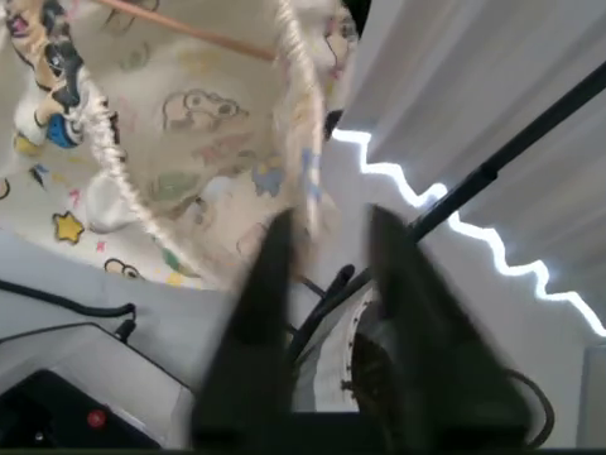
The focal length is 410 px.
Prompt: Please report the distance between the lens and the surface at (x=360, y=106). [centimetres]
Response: Roughly 143.5 cm.

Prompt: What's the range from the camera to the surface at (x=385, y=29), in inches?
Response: Looks like 47.4 in.

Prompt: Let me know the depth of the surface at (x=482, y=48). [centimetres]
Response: Around 109.3 cm.

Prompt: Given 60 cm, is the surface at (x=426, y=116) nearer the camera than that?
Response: no

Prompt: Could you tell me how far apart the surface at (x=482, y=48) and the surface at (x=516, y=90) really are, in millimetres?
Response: ~151 mm

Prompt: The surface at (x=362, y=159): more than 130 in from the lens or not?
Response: no

